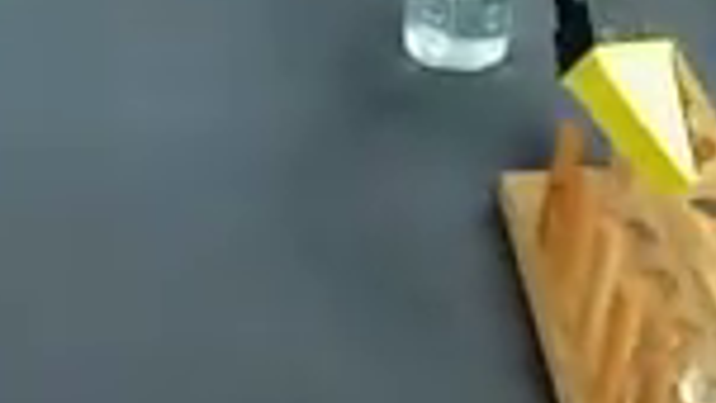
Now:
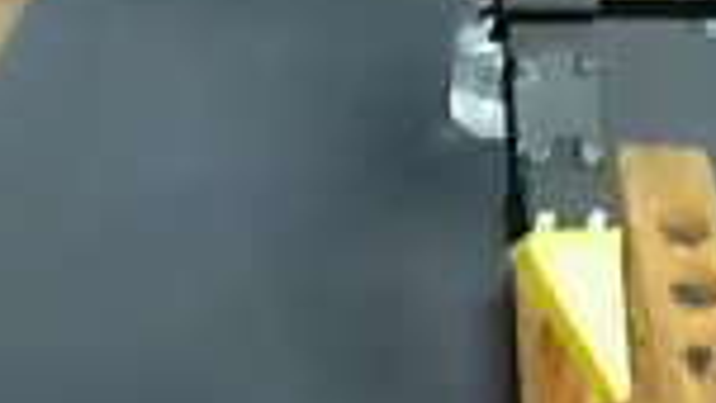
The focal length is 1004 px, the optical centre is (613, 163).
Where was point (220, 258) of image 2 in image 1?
[214, 197]
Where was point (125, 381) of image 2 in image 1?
[143, 318]
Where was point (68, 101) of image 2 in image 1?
[34, 76]
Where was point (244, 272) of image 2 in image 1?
[240, 207]
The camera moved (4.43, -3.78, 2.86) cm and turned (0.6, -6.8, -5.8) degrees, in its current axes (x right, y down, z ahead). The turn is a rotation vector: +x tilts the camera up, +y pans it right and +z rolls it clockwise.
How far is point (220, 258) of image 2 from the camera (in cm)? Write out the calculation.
Same point in image 1: (214, 197)
Lens distortion: too large to triangulate
Estimated depth ≈ 42.1 cm
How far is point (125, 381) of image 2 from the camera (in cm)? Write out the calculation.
Same point in image 1: (143, 318)
Lens distortion: too large to triangulate
Estimated depth ≈ 35.8 cm
